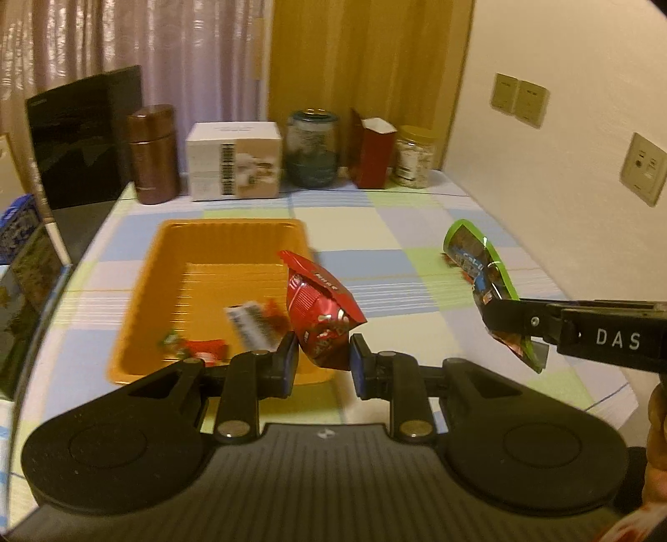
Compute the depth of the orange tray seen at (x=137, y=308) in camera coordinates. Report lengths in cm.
28.7 centimeters.
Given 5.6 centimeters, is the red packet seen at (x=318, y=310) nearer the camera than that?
No.
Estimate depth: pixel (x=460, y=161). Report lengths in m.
0.760 meters.
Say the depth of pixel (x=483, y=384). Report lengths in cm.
7.9 centimeters.
